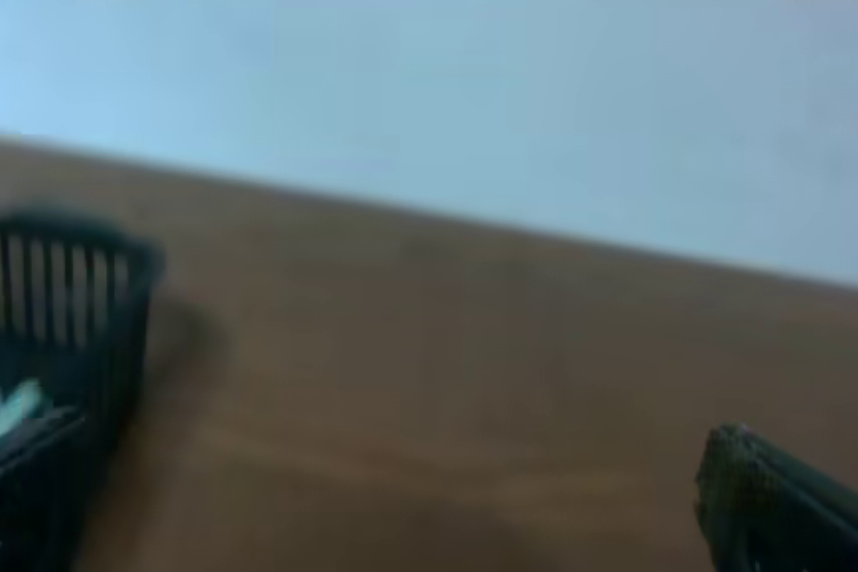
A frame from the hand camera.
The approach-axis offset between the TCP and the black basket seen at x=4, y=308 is 9.3 in.
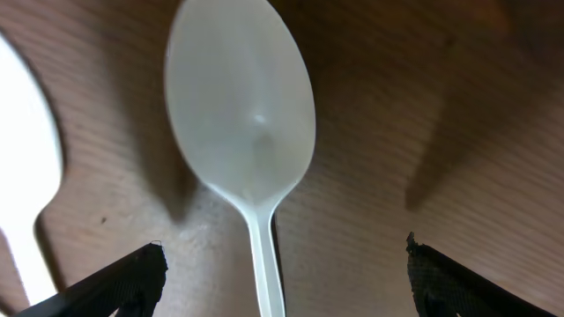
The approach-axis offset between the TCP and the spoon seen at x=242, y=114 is 0.4 in.
